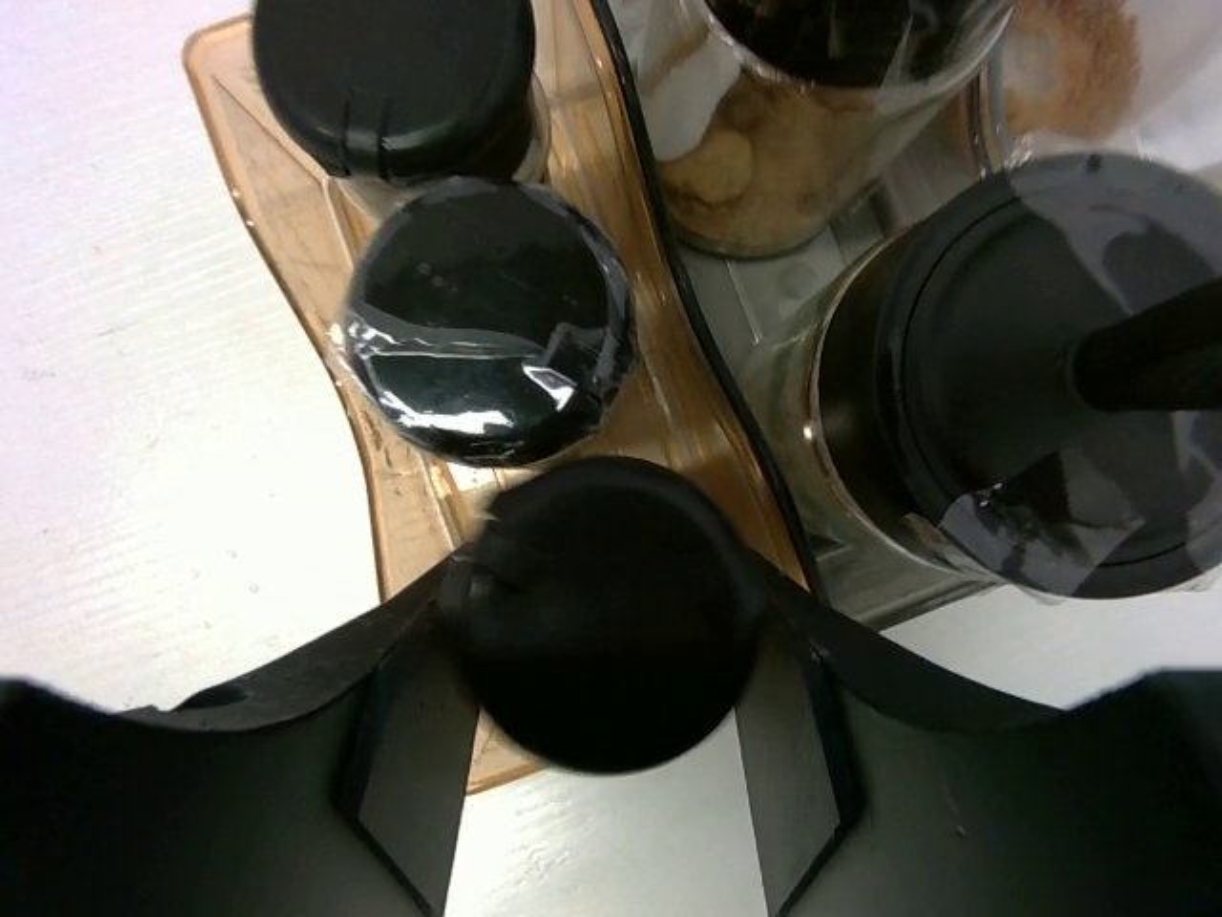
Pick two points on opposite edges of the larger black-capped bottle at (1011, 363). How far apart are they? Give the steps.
Actual span ≈ 5.6 cm
Edges: (1011, 169), (1011, 581)
Span in pixels = 581 - 169 = 412 px
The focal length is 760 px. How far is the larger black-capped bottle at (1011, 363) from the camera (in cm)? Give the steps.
Depth = focal length · actual span / span in pixels = 760 · 5.6 / 412 = 10.3 cm
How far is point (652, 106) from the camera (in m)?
0.159
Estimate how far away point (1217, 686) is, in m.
0.033
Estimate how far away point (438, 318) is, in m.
0.103
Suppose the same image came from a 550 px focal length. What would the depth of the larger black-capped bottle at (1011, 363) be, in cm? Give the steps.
Depth = focal length · actual span / span in pixels = 550 · 5.6 / 412 = 7.5 cm
